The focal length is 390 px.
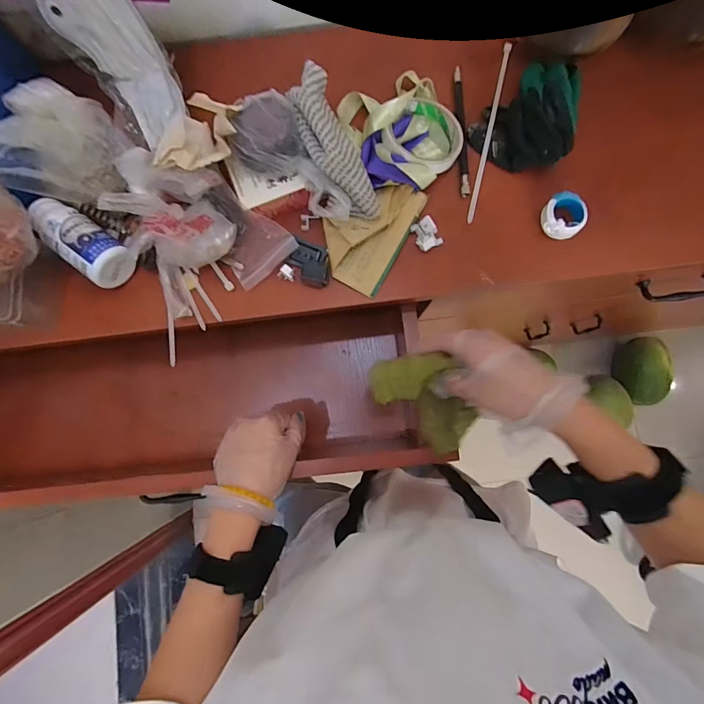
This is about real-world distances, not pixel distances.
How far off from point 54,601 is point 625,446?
3.146 ft

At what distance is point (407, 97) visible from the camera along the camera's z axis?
41.3 cm

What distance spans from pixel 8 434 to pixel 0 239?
0.36 m

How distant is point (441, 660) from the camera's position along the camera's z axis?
0.21 metres

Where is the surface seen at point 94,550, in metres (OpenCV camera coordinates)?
(-0.632, 0.488, 0.952)

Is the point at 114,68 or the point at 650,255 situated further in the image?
the point at 650,255

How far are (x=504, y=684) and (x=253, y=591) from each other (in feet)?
0.93

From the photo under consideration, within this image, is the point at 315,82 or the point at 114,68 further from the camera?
the point at 114,68

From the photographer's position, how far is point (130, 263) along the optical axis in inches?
16.85

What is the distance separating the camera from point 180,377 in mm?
578

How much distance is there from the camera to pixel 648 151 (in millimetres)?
618

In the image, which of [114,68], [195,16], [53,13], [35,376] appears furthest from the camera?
[35,376]

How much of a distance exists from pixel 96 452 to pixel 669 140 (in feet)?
3.22

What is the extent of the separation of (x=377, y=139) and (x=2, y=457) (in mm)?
680

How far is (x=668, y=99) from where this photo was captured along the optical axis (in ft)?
1.91

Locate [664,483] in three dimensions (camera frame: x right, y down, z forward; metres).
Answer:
(0.222, 0.094, 0.276)

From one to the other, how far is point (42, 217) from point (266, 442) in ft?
1.07

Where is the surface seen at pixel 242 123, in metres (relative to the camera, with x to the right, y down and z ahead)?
(-0.107, -0.224, 0.380)

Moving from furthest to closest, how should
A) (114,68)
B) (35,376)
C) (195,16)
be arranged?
(35,376) → (195,16) → (114,68)

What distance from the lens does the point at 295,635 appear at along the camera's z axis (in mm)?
263

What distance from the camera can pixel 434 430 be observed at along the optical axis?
1.327 feet

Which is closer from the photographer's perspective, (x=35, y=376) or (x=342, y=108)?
(x=342, y=108)

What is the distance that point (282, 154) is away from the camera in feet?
1.24
